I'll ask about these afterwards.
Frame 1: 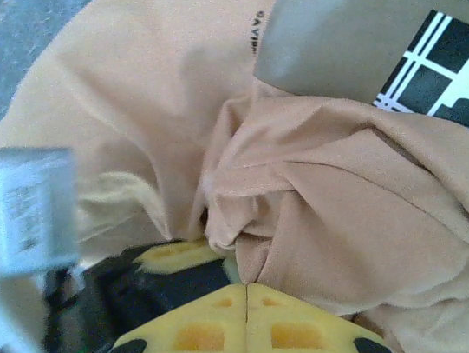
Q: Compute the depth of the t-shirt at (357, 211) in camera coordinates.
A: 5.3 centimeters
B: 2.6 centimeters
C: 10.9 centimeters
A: C: 10.9 centimeters
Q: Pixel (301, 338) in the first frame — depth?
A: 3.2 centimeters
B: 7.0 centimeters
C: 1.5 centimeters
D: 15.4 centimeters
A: B: 7.0 centimeters
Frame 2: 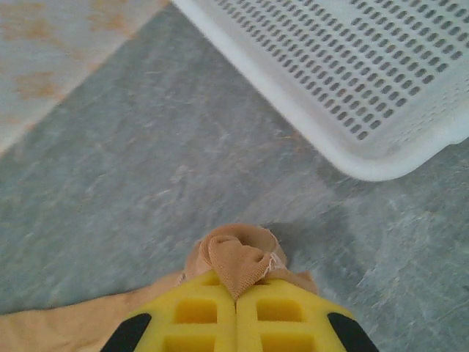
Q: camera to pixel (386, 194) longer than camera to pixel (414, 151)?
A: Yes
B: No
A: A: Yes
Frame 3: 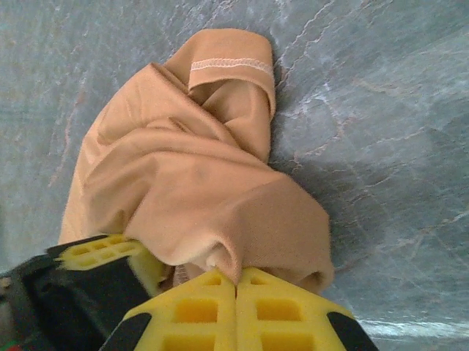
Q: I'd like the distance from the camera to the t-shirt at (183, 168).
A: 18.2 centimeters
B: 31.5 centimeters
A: A: 18.2 centimeters
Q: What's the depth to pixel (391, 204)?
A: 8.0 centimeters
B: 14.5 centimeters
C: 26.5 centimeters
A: B: 14.5 centimeters
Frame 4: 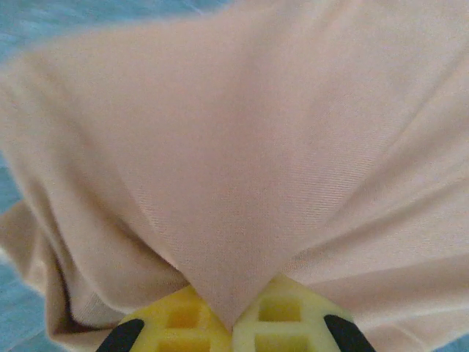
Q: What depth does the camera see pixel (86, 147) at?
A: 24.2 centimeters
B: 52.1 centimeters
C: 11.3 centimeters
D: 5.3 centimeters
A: C: 11.3 centimeters
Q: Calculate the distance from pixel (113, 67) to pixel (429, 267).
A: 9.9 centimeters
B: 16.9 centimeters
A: B: 16.9 centimeters
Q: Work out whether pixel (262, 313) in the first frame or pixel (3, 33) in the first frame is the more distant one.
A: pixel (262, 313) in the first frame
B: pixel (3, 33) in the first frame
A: B: pixel (3, 33) in the first frame
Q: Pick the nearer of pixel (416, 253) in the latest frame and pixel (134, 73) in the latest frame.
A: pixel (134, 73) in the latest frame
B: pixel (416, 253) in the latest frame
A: A: pixel (134, 73) in the latest frame
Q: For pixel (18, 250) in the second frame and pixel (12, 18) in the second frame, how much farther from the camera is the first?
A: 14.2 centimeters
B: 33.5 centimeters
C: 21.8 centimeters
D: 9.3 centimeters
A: D: 9.3 centimeters
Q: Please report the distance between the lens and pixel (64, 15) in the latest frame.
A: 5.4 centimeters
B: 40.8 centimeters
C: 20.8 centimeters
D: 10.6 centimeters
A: D: 10.6 centimeters
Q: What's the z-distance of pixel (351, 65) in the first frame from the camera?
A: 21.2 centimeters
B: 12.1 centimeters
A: B: 12.1 centimeters
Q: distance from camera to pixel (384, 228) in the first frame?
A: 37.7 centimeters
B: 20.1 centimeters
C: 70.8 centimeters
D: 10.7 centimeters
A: D: 10.7 centimeters
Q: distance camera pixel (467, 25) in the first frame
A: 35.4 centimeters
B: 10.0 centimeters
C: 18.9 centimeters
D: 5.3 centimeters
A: B: 10.0 centimeters
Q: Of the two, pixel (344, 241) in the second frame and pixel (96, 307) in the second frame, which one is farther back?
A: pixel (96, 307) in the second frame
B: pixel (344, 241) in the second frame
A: A: pixel (96, 307) in the second frame
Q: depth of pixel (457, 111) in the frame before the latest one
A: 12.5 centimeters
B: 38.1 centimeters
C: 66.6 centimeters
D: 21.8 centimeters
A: A: 12.5 centimeters
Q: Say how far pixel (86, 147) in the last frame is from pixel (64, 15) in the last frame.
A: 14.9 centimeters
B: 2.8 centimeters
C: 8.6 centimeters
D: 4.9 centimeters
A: D: 4.9 centimeters
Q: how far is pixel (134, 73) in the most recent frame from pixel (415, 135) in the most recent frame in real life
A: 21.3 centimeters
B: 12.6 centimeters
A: B: 12.6 centimeters
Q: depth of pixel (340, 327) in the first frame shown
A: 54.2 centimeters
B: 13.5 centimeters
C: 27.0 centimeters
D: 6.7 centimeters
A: D: 6.7 centimeters
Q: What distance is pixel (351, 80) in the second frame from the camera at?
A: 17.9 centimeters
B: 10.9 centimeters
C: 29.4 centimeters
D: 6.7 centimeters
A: C: 29.4 centimeters
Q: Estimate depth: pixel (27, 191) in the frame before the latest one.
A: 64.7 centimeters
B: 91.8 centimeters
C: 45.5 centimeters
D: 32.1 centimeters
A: C: 45.5 centimeters
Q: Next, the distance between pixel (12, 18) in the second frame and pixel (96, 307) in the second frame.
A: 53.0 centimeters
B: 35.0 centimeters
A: B: 35.0 centimeters
